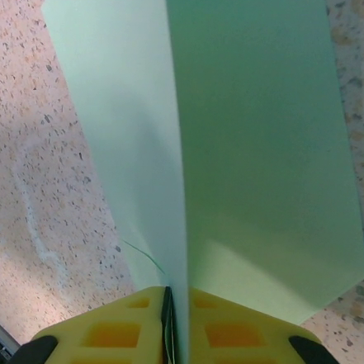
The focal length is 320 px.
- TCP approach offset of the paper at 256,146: 1 cm
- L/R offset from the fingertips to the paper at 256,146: 2 cm to the right
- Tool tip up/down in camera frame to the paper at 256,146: up
